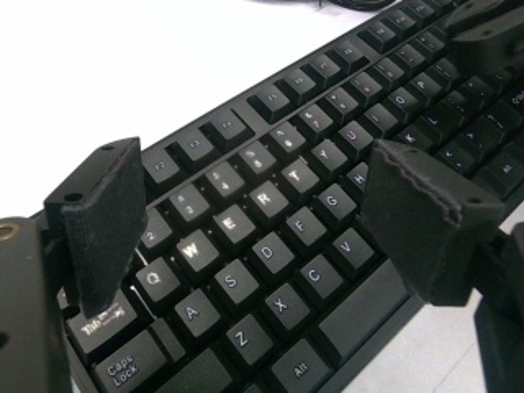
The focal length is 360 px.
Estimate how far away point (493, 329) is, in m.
0.066
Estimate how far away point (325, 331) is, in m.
0.133
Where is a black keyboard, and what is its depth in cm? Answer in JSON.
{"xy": [262, 303], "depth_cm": 13.6}
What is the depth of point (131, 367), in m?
0.122
